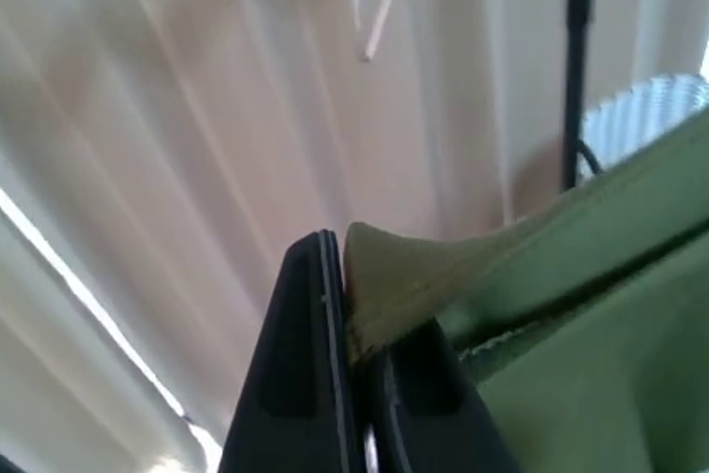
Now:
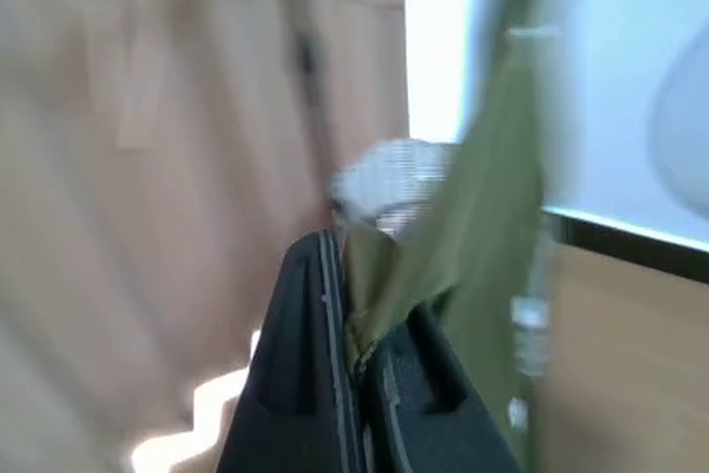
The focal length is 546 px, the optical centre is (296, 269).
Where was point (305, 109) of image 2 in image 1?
[564, 29]
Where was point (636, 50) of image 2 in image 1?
out of view
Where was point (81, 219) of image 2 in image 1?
[300, 130]
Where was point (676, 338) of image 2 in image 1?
out of view
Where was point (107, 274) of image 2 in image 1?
[317, 189]
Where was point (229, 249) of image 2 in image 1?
[444, 181]
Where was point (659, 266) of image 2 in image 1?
out of view
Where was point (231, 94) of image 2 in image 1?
[479, 6]
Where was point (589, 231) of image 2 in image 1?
out of view
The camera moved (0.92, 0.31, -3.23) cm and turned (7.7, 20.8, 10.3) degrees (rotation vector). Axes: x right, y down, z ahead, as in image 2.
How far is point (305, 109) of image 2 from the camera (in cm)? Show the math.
In image 1: (564, 29)
Lens distortion: small
Corrected for the turn = (564, 29) rotated by (-7.7, -20.8, -10.3) degrees = (307, 107)
Parallax in x = 307 − 305 = 2 px, too small to triangulate
Depth ≈ 109.1 cm
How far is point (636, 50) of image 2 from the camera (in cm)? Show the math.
In image 1: out of view, so can't triangulate
Depth ≈ 112.5 cm
